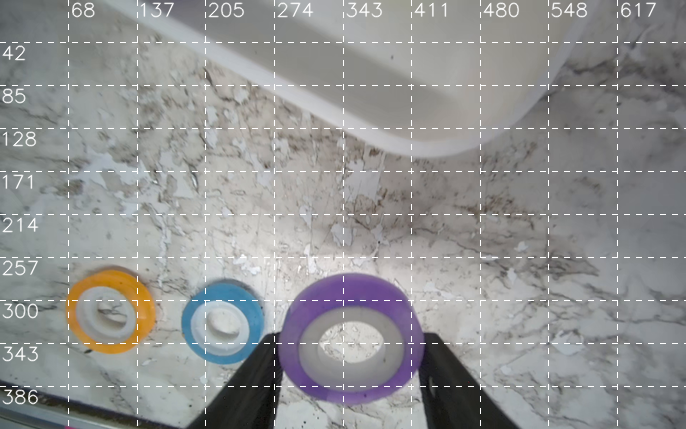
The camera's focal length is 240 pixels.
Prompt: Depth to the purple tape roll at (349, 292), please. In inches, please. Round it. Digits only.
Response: 3

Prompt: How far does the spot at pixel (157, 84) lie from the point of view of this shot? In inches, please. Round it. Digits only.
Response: 6

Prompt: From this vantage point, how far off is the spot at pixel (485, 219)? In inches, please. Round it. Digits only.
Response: 6

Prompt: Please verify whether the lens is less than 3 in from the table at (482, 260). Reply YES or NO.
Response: NO

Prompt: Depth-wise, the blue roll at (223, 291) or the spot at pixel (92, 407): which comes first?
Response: blue roll at (223, 291)

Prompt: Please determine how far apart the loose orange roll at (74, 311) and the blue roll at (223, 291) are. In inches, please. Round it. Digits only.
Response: 4

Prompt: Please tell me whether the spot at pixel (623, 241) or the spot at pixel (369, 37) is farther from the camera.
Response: spot at pixel (623, 241)

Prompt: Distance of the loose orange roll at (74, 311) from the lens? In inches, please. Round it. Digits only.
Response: 6

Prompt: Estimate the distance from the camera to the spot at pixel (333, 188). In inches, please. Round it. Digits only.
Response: 6

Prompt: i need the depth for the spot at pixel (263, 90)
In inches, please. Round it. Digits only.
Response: 6

